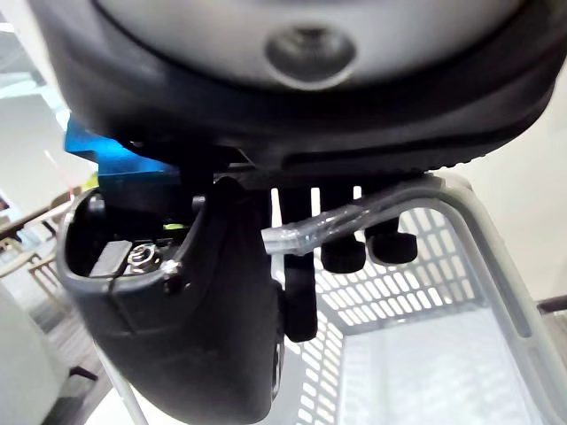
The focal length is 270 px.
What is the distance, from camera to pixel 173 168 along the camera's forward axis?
6.4 cm

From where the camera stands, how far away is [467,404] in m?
0.300

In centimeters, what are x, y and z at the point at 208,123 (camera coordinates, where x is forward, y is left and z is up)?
(5.0, 1.5, 1.7)

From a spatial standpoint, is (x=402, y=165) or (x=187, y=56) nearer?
(x=187, y=56)

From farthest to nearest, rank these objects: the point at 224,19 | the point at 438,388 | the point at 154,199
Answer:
the point at 438,388 → the point at 154,199 → the point at 224,19

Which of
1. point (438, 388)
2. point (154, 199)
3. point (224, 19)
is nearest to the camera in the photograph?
point (224, 19)

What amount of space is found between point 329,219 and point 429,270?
0.314m

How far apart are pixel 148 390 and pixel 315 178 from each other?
6.7 centimetres

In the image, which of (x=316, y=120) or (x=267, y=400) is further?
(x=267, y=400)

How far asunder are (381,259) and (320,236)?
0.047 meters

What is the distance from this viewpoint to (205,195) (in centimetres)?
6.5

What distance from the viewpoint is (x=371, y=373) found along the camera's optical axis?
14.62 inches

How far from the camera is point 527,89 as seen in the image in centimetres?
4.8

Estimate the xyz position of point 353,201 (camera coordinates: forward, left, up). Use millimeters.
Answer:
(95, -23, 5)

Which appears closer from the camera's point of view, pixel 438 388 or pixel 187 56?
pixel 187 56

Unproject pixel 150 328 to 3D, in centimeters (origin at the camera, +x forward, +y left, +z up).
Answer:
(5.1, 2.6, -2.1)

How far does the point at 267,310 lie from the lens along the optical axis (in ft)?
0.264

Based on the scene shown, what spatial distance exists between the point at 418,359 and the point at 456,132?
39.0 centimetres

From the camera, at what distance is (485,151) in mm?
64

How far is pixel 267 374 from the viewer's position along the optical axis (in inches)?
3.20

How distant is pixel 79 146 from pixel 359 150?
68mm

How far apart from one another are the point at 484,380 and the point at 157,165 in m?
0.409

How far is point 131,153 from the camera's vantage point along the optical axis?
0.066 meters
